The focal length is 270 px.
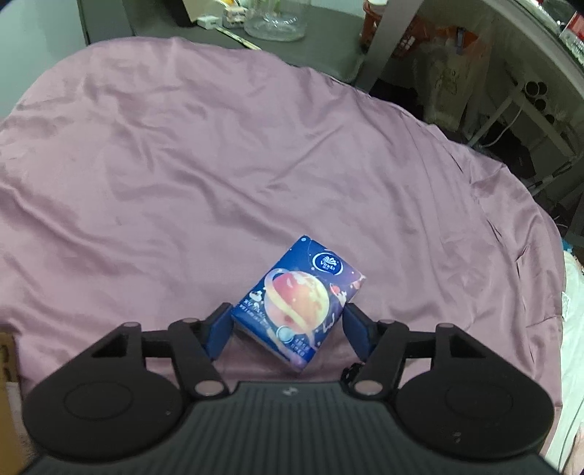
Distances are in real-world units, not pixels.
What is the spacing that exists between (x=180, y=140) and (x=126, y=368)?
0.208 meters

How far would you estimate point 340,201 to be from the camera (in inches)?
8.31

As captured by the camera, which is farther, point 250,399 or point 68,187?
point 68,187

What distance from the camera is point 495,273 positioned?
0.217m

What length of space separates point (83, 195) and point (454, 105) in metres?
0.693

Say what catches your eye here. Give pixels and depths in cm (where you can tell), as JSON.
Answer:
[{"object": "glass jar", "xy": [277, 22]}, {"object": "cardboard box", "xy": [7, 365]}, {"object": "purple sheet", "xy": [182, 164], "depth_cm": 20.8}, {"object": "blue tissue pack", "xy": [299, 292], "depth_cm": 15.0}]

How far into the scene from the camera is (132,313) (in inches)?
6.10

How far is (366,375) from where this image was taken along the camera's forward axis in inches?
2.58

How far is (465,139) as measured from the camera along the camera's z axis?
54.1 centimetres

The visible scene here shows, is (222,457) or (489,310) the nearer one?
(222,457)

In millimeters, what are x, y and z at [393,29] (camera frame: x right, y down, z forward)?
(153, -318, 286)

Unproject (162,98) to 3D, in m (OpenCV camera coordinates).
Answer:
(-0.132, -0.151, 0.230)

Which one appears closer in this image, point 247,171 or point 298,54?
point 247,171

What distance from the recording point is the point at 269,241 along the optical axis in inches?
7.50

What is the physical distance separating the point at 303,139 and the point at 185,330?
0.632 ft

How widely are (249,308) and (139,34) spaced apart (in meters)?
0.543

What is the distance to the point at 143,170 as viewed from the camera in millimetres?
200

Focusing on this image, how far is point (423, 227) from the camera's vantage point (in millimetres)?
209
